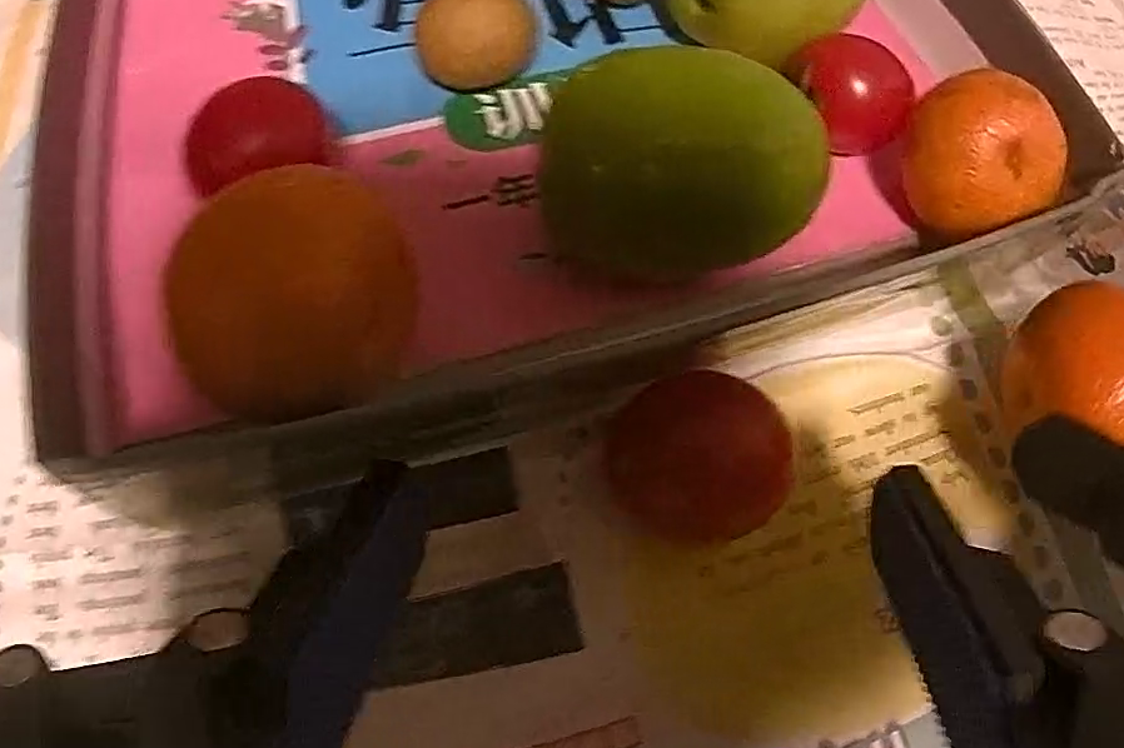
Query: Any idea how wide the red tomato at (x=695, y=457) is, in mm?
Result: 31
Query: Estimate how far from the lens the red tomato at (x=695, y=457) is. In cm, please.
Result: 12
